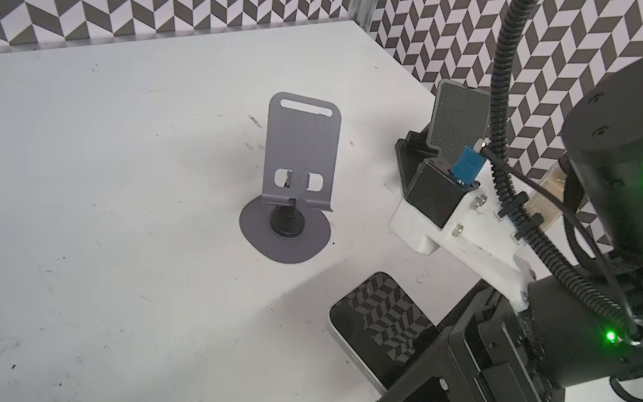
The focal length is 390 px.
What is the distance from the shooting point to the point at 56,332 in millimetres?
288

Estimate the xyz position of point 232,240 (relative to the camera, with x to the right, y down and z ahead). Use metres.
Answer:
(-0.078, 0.038, 0.370)

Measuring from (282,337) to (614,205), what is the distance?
0.833 feet

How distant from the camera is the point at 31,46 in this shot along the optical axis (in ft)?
1.642

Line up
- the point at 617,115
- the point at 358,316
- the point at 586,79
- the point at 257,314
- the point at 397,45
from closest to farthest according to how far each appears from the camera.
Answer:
the point at 617,115 < the point at 358,316 < the point at 257,314 < the point at 586,79 < the point at 397,45

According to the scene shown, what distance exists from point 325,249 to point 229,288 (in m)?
0.099

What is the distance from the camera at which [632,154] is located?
4.71 inches

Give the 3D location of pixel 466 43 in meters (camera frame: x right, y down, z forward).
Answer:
(0.244, -0.239, 0.646)

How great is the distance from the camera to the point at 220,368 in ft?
0.949

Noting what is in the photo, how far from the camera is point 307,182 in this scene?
13.64 inches

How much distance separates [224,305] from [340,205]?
167 mm

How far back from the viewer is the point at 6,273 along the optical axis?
1.020 ft

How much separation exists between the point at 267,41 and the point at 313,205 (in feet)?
1.152

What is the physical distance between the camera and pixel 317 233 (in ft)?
1.294

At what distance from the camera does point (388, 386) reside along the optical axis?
0.219 m

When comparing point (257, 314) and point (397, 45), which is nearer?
point (257, 314)

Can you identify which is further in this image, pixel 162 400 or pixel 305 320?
pixel 305 320
